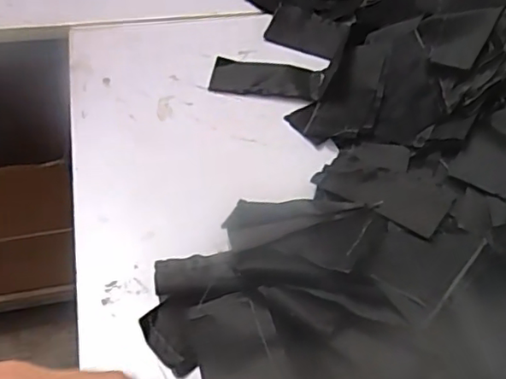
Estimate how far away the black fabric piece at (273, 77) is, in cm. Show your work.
Endpoints: (211, 73), (321, 85)
Real span ≈ 11.8 cm
Span in the image = √((321 - 211)² + (85 - 73)²) = 111 px
Focal length ≈ 580 px
Depth = focal length × real span / span in the image = 580 × 11.8 / 111 = 61.7 cm
